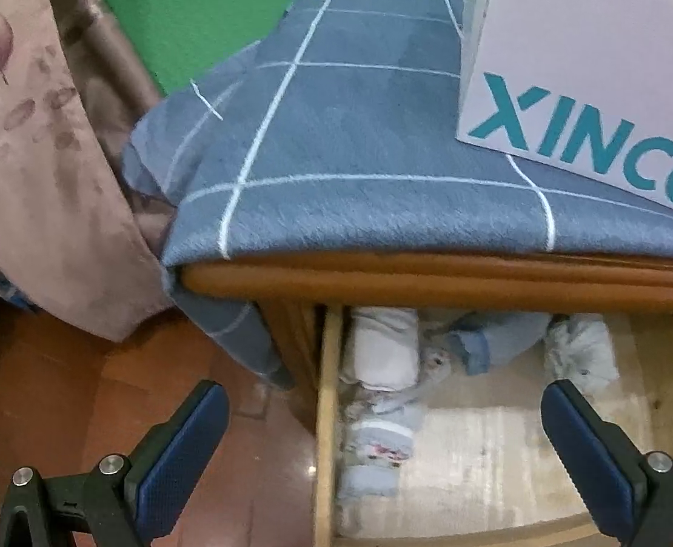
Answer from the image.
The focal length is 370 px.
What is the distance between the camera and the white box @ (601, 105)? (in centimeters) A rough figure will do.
13 cm.
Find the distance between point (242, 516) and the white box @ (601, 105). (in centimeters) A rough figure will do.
64 cm.
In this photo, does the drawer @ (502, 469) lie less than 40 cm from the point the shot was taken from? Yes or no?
Yes.
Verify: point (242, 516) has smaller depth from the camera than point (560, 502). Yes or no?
No.
